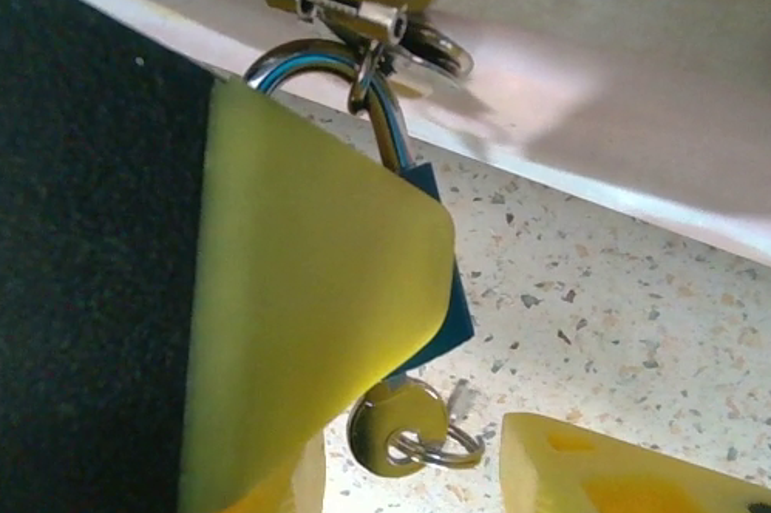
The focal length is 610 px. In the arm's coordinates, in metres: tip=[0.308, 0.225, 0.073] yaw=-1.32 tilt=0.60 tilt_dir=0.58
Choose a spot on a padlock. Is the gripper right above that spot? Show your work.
Padlock: at (385, 104)
Where the gripper would land: (463, 378)
Gap right in the image ≈ 0.002 m
Gap up in the image ≈ 0.047 m
Image right, in the arm's axes = (cos(yaw), sin(yaw)) = (cos(-1.32), sin(-1.32)) = (0.248, -0.969)
Image up, in the arm's axes = (-sin(yaw), cos(yaw)) = (0.969, 0.248)
Move = gap right × image right + gap up × image up = 0.002 × (0.248, -0.969) + 0.047 × (0.969, 0.248) = (0.046, 0.010) m
Target = tip + move = (0.308, 0.225) + (0.046, 0.010) = (0.354, 0.235) m
Distance to move = √(0.046² + 0.010²) = 0.047 m
Lined up (within 0.02 m)? 0.047 ≥ 0.02, so no
